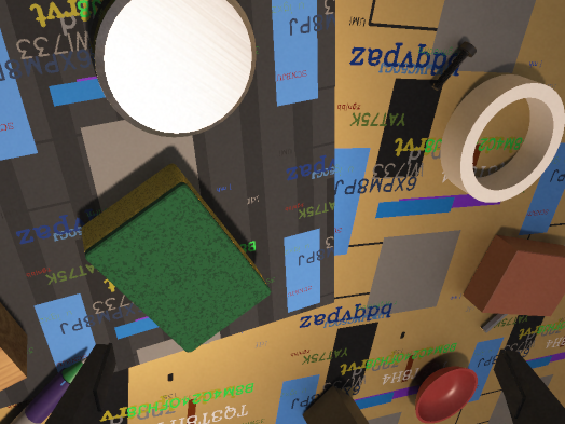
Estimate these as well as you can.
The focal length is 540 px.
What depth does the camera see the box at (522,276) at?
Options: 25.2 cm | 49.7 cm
49.7 cm
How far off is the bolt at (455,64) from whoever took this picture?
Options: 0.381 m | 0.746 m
0.381 m
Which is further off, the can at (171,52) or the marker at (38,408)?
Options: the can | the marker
the marker
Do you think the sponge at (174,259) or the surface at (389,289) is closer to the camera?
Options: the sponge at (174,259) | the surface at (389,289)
the sponge at (174,259)
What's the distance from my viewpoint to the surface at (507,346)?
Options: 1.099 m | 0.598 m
0.598 m
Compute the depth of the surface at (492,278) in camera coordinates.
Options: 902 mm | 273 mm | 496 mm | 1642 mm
496 mm
